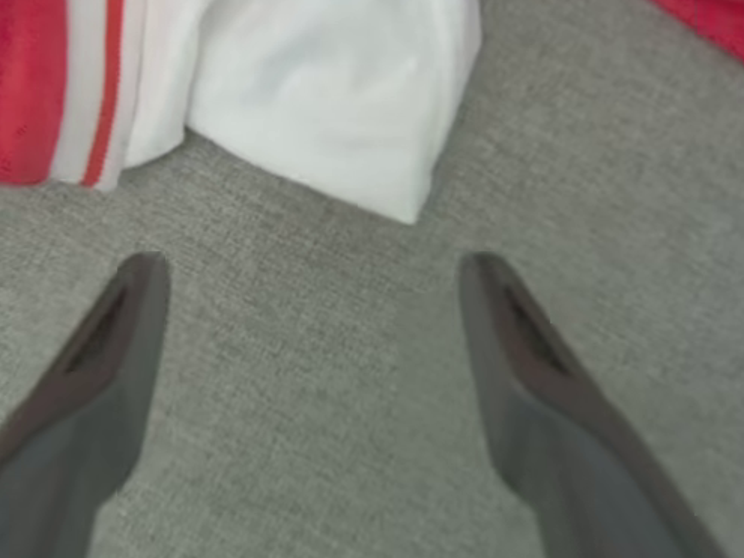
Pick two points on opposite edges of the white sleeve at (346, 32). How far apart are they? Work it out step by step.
True size ~ 6.2 cm
Edges: (148, 1), (473, 53)
Apparent size = sqrt((473 - 148)**2 + (53 - 1)**2) = 329 px
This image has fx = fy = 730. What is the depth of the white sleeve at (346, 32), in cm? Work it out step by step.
Depth = focal length * true size / apparent size = 730 * 6.2 / 329 = 13.8 cm
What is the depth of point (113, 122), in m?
0.143
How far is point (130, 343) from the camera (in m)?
0.089
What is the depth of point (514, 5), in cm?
16.1
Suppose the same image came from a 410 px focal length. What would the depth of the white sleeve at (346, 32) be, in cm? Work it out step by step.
Depth = focal length * true size / apparent size = 410 * 6.2 / 329 = 7.7 cm
